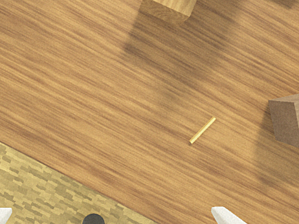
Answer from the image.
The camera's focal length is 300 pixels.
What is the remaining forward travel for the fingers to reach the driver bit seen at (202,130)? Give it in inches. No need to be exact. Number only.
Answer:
5
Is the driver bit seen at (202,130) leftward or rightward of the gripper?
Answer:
right
